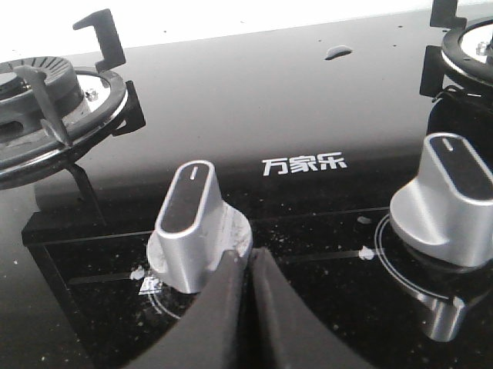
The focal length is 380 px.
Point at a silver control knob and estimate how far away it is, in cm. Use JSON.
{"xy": [196, 223], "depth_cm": 13.0}
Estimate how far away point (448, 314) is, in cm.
13.4
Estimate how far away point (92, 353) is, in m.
0.141
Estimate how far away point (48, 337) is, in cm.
14.8
